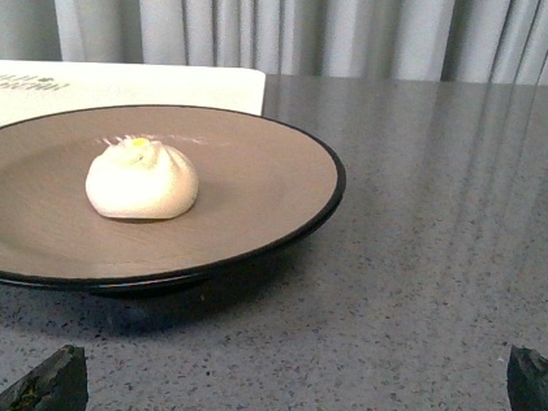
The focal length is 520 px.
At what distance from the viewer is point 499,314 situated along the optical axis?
25.5 cm

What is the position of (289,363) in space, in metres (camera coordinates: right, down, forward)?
(0.006, 0.067, 0.214)

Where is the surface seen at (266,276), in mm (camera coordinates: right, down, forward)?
(-4, 38, 272)

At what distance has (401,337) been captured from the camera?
0.767 ft

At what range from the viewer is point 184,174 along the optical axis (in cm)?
27.1

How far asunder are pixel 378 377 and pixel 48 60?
0.705 metres

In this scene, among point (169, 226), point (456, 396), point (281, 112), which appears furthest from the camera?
point (281, 112)

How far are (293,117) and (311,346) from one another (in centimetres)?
34.9

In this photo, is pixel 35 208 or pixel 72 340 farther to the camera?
pixel 35 208

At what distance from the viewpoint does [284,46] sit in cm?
69.9

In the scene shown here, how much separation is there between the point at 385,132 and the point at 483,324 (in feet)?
0.942

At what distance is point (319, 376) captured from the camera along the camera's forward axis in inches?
8.20

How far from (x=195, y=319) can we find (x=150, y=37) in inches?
21.66

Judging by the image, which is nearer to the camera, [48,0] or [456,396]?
[456,396]

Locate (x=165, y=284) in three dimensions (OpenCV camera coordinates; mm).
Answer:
(-39, 28, 184)

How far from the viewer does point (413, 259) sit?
29.6cm

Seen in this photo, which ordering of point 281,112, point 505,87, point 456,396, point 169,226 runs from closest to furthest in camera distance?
point 456,396 < point 169,226 < point 281,112 < point 505,87

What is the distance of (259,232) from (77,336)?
0.306 feet

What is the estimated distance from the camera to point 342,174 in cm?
27.1

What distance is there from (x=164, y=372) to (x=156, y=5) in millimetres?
577

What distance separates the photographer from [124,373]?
203 mm

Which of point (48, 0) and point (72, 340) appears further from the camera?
point (48, 0)

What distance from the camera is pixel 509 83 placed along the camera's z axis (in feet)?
2.290
